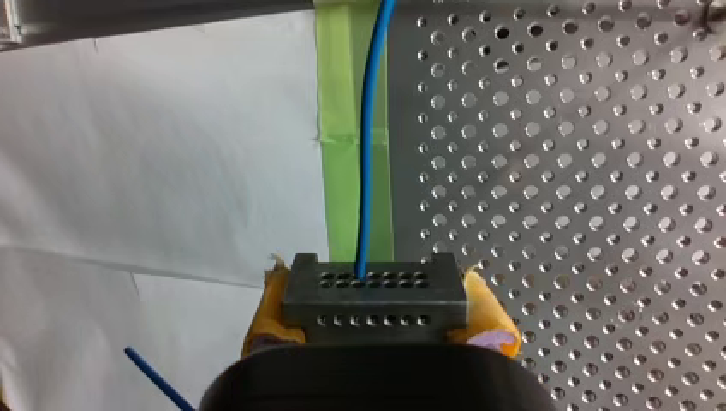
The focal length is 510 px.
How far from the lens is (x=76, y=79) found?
0.424 meters

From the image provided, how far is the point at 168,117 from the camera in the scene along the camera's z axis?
1.331ft

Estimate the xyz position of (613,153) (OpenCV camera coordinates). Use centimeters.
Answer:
(15.3, -4.1, 32.0)

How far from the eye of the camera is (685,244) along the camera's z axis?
322mm

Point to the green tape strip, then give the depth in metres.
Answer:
[338, 129], 0.366 metres

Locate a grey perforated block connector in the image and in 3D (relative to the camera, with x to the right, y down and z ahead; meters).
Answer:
[374,297], at (0.002, 0.017, 0.115)

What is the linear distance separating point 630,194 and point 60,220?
1.528 ft

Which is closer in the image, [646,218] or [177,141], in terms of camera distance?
[646,218]

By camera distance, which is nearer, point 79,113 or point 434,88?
point 434,88

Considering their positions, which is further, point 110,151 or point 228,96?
point 110,151

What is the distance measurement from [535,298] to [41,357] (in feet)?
1.537

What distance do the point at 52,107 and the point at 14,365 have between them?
27.2cm

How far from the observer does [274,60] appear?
37.0 cm

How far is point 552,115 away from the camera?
1.076 feet

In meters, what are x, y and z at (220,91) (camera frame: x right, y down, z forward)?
(-0.109, -0.096, 0.387)

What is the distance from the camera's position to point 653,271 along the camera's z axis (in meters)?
0.327

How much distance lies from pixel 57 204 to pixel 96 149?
2.93 inches

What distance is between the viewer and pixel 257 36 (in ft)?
1.213

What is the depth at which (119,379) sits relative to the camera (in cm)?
49.0

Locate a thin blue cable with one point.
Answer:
(368, 129)
